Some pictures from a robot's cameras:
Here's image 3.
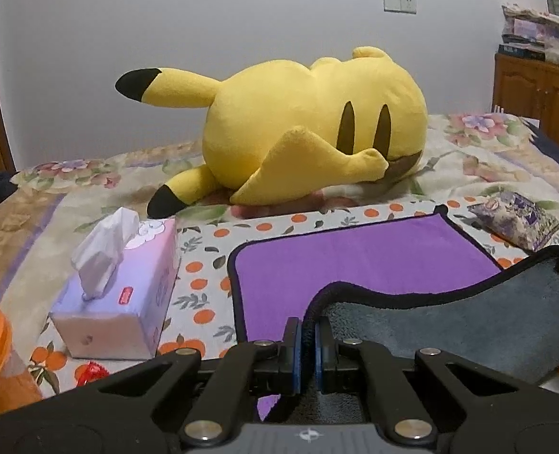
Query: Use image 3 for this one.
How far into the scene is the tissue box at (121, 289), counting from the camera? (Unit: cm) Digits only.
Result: 27.2
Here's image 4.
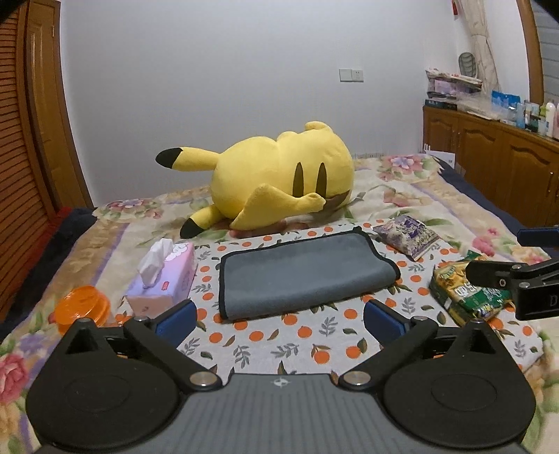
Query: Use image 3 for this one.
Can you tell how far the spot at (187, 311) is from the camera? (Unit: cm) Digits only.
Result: 33.4
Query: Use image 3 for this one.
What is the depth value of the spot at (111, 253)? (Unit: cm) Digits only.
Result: 26.7
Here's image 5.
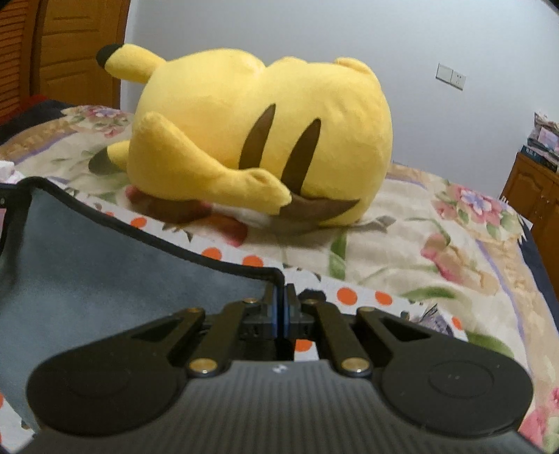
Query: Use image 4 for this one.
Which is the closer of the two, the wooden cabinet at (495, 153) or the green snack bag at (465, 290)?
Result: green snack bag
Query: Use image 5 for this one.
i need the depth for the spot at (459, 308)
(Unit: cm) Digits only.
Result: 25.7
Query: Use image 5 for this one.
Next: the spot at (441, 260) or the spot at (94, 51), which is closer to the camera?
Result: spot at (441, 260)
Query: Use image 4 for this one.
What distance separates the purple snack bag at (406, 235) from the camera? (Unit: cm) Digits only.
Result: 49.2
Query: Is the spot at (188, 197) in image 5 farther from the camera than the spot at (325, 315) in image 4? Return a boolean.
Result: False
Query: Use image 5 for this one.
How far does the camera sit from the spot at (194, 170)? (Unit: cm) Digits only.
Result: 24.9
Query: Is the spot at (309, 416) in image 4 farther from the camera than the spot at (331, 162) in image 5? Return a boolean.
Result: False
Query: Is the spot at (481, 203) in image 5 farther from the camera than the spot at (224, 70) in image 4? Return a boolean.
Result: False
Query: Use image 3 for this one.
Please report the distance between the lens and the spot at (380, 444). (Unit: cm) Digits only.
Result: 5.3
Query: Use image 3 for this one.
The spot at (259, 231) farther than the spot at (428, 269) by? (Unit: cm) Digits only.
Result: 10.2
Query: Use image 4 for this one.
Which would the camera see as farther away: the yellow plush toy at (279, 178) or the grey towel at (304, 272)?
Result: yellow plush toy
